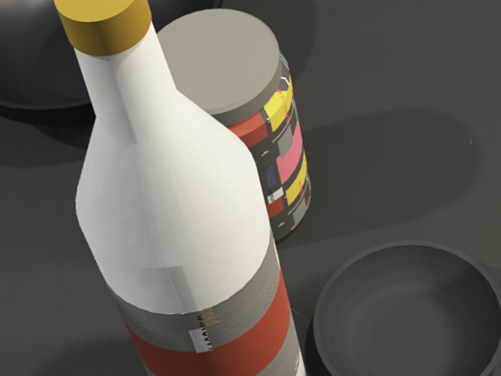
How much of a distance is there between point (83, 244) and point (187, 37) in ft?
0.51

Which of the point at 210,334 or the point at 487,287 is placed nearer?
the point at 210,334

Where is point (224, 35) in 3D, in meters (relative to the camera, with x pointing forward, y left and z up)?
(0.639, 0.013, 0.078)

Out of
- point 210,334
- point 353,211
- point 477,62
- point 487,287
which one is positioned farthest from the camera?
point 477,62

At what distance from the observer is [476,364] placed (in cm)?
63.6

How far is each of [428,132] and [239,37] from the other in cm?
15.9

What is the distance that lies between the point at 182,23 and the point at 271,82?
0.209 ft

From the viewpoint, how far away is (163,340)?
0.54 meters

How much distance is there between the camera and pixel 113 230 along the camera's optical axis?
486mm

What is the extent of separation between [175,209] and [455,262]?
23.3 cm

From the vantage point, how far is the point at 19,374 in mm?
686

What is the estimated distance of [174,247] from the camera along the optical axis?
1.586 ft

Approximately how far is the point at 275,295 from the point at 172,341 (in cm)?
5.1

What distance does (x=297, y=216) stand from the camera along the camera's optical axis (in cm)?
70.4

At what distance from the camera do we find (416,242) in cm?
66.7

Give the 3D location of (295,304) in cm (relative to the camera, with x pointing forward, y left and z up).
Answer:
(68.6, -2.5, -6.4)

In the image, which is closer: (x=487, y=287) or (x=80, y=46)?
(x=80, y=46)

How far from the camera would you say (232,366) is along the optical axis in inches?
21.98

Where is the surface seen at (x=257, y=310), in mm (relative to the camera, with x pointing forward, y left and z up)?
(541, -3, -53)

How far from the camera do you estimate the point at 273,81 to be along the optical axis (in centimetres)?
62.3

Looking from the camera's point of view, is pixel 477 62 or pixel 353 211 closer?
pixel 353 211

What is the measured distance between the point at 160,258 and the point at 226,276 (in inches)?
1.34

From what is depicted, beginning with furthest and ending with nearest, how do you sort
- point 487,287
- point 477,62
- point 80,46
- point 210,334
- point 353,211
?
point 477,62
point 353,211
point 487,287
point 210,334
point 80,46
